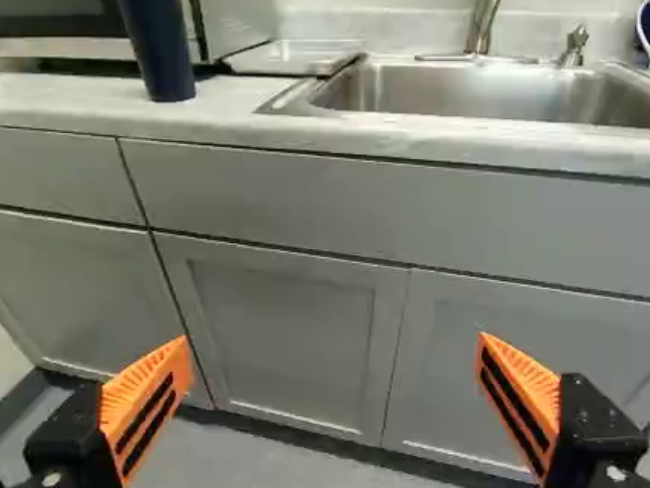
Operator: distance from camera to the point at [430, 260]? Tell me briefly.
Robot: It's about 52.9cm away.
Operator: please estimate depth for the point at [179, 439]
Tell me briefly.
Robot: About 96.0cm from the camera.
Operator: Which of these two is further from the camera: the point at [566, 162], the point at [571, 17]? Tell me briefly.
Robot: Probably the point at [571, 17].
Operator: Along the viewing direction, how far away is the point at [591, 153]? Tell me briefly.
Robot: Somewhere near 40.4cm.
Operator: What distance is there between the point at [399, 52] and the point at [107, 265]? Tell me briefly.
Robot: That's roughly 83.1cm.
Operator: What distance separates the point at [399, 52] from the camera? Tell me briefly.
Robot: 93.4cm or so.
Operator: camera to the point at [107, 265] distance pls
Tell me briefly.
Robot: About 72.7cm from the camera.
